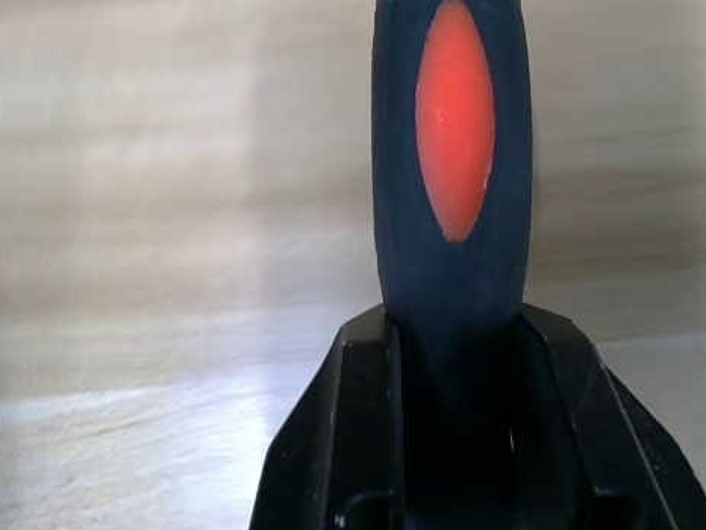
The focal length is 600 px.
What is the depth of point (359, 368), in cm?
7.5
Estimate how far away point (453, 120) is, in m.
0.08
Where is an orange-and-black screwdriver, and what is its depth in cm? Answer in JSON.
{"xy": [455, 155], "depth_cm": 8.3}
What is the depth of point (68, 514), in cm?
12.1
